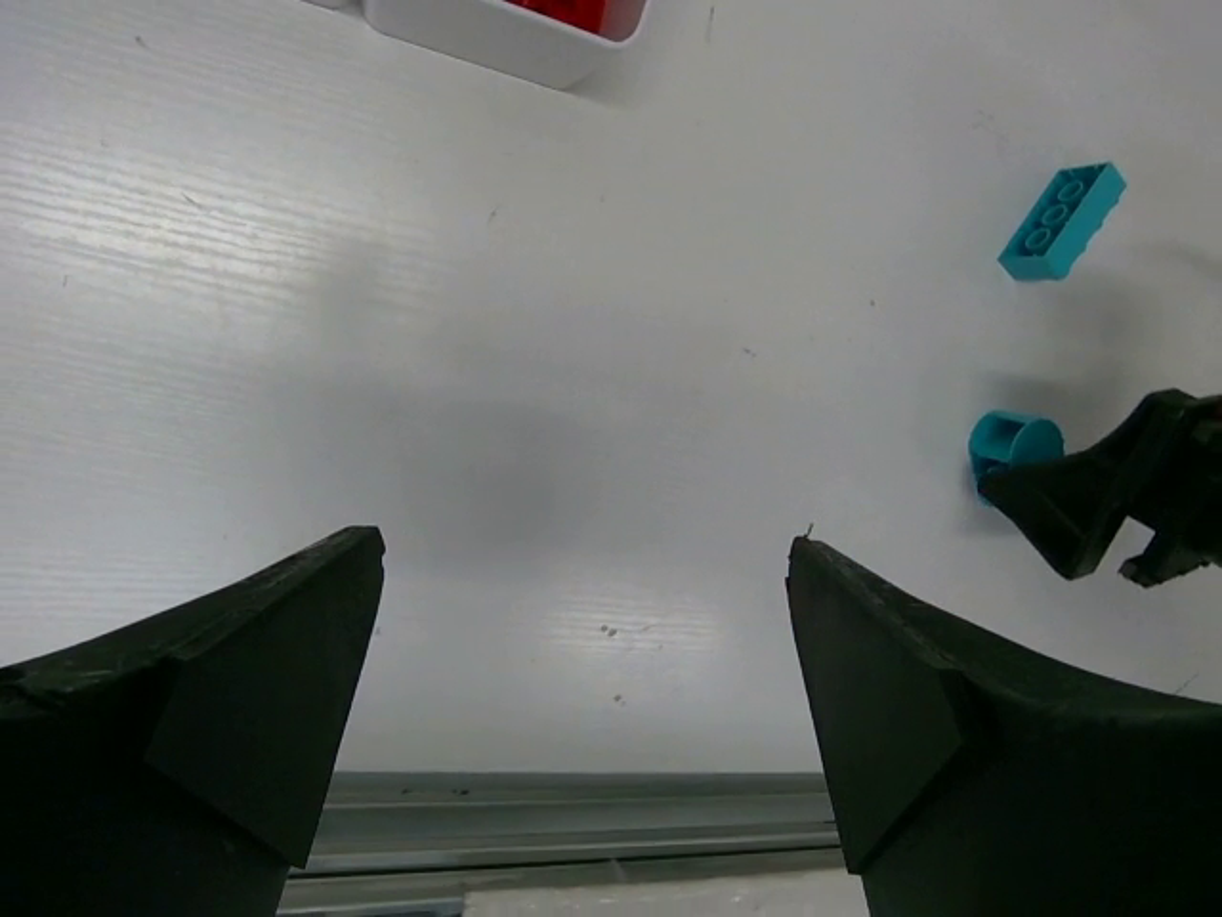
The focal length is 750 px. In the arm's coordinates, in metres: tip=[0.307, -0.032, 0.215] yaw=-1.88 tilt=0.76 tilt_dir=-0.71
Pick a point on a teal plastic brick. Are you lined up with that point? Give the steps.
Teal plastic brick: at (1079, 199)
Spot straight below the gripper: (442, 420)
Error right in the image ≈ 0.338 m
Error up in the image ≈ 0.111 m
Image right, in the arm's axes = (cos(yaw), sin(yaw)) = (cos(-1.88), sin(-1.88)) = (-0.304, -0.953)
Image up, in the arm's axes = (-sin(yaw), cos(yaw)) = (0.953, -0.304)
Move = error right · image right + error up · image up = 0.338 · (-0.304, -0.953) + 0.111 · (0.953, -0.304) = (0.003, -0.356) m
Goal = tip + move = (0.307, -0.032) + (0.003, -0.356) = (0.310, -0.388) m
Distance to move = √(0.003² + (-0.356)²) = 0.356 m
Lined up (within 0.02 m)? 0.356 ≥ 0.02, so no
